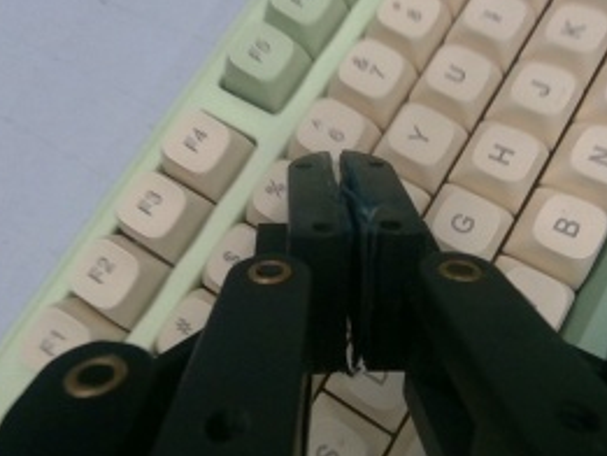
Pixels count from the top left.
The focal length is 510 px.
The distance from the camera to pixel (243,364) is 6.0 centimetres.
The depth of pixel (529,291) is 10.4 centimetres.
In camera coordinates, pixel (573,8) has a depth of 12.2 centimetres.
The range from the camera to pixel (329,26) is 13.3 centimetres.
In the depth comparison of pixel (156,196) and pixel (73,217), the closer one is pixel (156,196).
